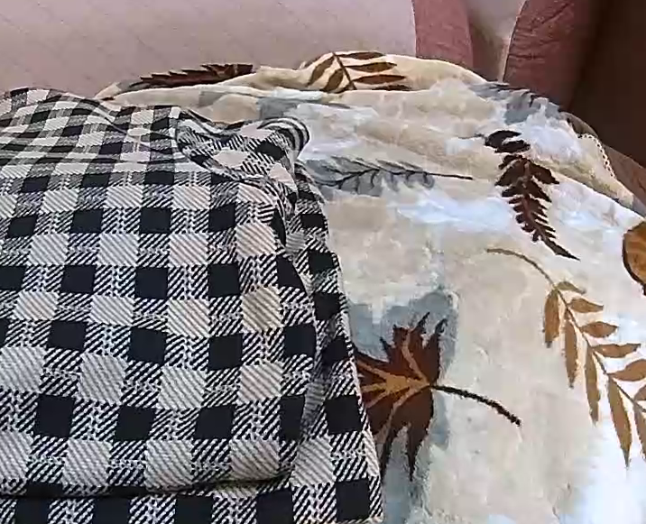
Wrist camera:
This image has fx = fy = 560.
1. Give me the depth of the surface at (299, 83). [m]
0.591 meters
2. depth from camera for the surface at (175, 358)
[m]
0.177 meters
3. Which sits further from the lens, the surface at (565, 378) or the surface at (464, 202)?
the surface at (464, 202)
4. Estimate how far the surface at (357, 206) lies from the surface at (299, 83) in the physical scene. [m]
0.281 meters
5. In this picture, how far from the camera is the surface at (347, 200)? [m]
0.370 meters
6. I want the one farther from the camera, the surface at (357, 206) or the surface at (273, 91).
the surface at (273, 91)
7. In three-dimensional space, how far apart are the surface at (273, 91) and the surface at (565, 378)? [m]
0.431 meters
